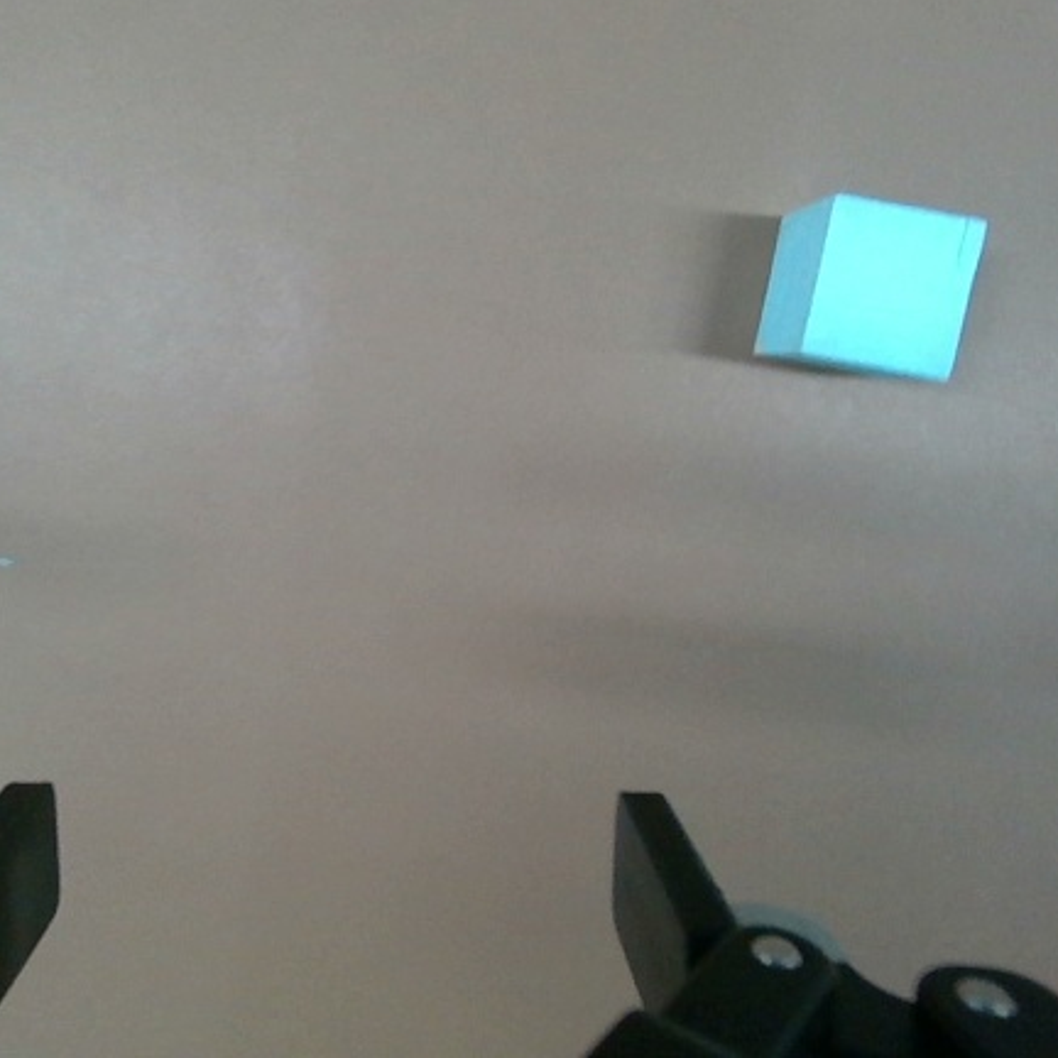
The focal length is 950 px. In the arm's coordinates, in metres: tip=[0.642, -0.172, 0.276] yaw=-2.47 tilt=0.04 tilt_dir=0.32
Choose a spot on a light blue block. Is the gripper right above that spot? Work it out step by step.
Light blue block: pixel (870, 275)
Where the gripper would land: (400, 569)
Error right in the image ≈ 0.187 m
Error up in the image ≈ 0.122 m
Image right, in the arm's axes = (cos(yaw), sin(yaw)) = (cos(-2.47), sin(-2.47)) = (-0.783, -0.622)
Image up, in the arm's axes = (-sin(yaw), cos(yaw)) = (0.622, -0.783)
Move = error right · image right + error up · image up = 0.187 · (-0.783, -0.622) + 0.122 · (0.622, -0.783) = (-0.071, -0.212) m
Goal = tip + move = (0.642, -0.172) + (-0.071, -0.212) = (0.571, -0.384) m
Distance to move = √((-0.071)² + (-0.212)²) = 0.224 m
Lined up (within 0.02 m)? 0.224 ≥ 0.02, so no
